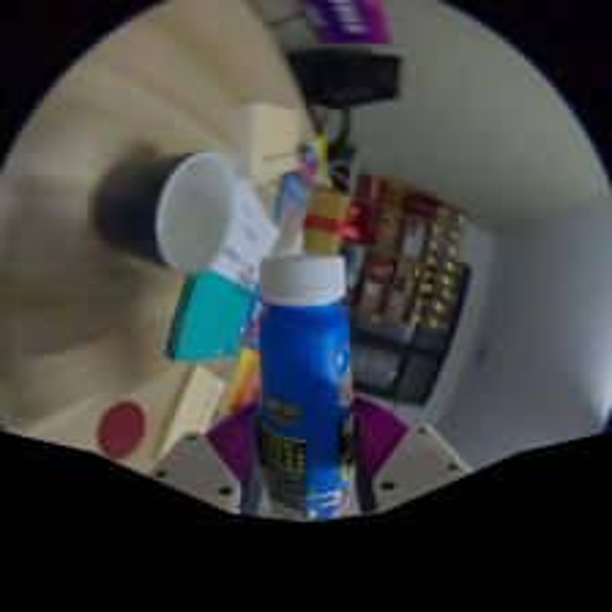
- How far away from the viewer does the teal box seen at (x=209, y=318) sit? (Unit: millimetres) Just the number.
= 325
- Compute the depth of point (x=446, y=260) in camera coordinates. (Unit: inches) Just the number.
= 112.0
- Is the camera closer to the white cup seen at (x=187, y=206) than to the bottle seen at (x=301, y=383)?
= No.
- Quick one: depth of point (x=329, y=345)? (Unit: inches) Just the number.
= 4.1
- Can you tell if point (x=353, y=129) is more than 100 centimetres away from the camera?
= Yes.
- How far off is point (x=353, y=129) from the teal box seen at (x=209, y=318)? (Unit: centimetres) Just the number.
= 238.9
